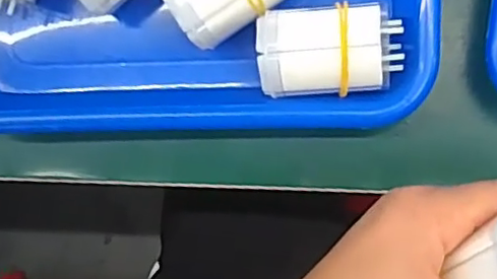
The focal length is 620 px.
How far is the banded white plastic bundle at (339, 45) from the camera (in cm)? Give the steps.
Edge pixels: (256, 55), (401, 46)
Physical size ≈ 6.7 cm
Apparent size = √((401 - 256)² + (55 - 46)²) = 145 px
Distance = focal length · physical size / apparent size = 620 · 6.7 / 145 = 28.6 cm
